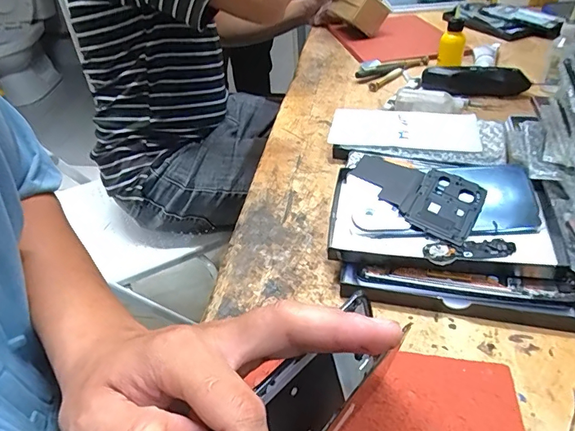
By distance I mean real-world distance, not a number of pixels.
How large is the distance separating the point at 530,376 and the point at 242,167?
1.791ft

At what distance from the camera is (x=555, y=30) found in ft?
2.355

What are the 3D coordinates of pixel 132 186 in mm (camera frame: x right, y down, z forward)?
(-271, -51, 768)

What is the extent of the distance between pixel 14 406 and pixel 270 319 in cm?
18.3

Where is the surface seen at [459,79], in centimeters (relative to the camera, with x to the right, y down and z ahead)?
(23.4, -18.5, 59.8)

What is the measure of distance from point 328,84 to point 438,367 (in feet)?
1.631

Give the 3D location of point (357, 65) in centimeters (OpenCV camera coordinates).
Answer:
(11.3, -24.3, 71.3)

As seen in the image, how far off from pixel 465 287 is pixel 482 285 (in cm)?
1.2

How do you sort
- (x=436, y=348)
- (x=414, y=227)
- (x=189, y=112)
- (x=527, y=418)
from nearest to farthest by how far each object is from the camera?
(x=527, y=418), (x=436, y=348), (x=414, y=227), (x=189, y=112)

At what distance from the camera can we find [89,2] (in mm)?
637

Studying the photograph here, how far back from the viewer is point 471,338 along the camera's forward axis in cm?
31.5

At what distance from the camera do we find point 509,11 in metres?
0.782

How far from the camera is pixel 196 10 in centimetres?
59.9

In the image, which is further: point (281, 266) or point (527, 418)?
point (281, 266)

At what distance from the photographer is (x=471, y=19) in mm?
829

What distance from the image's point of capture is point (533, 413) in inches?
10.63

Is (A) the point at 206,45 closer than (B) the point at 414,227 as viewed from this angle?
No

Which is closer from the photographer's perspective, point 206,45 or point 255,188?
point 255,188

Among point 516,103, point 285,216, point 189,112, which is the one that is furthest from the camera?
point 189,112

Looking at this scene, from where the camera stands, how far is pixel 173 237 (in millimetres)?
853

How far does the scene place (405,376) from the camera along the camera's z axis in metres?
0.289

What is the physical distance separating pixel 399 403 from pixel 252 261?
6.59 inches

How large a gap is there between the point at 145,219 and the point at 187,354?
2.109 ft
